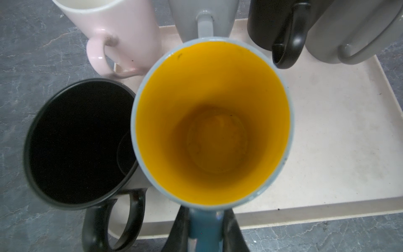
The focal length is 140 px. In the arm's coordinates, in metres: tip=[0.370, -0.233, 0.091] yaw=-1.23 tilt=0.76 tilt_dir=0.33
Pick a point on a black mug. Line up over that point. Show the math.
Black mug: at (78, 142)
Going straight down, the gripper lands at: (205, 204)
Offset right in the picture ≈ -0.107 m
Offset up in the picture ≈ 0.041 m
Picture right, in the arm's axes = (cos(yaw), sin(yaw)) = (cos(-1.23), sin(-1.23)) = (0.334, -0.942)
Picture up, in the arm's axes = (-sin(yaw), cos(yaw)) = (0.942, 0.334)
Move = offset right × picture right + offset up × picture up = -0.107 × (0.334, -0.942) + 0.041 × (0.942, 0.334) = (0.003, 0.114) m
Goal = tip + move = (0.370, -0.233) + (0.003, 0.114) = (0.373, -0.119) m
Distance to move = √(0.003² + 0.114²) = 0.114 m
Lined up already (within 0.02 m)? 0.114 ≥ 0.02, so no
